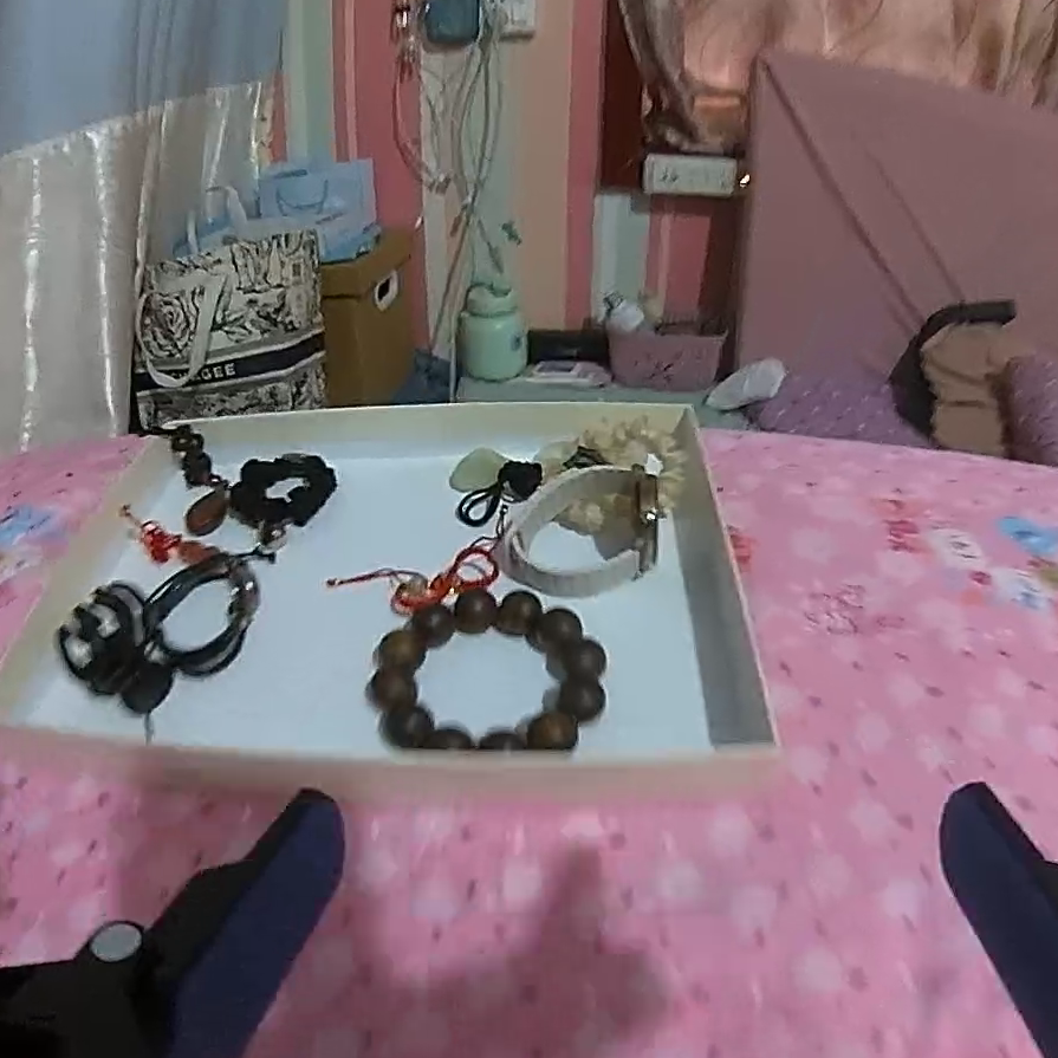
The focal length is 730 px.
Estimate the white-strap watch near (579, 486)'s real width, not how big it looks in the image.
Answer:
Best guess: 7.0 cm.
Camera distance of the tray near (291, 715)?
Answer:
Approximately 27.2 cm.
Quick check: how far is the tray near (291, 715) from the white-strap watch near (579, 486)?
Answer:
About 17.3 cm.
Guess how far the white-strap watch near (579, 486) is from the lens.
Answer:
It's 35.4 cm away.
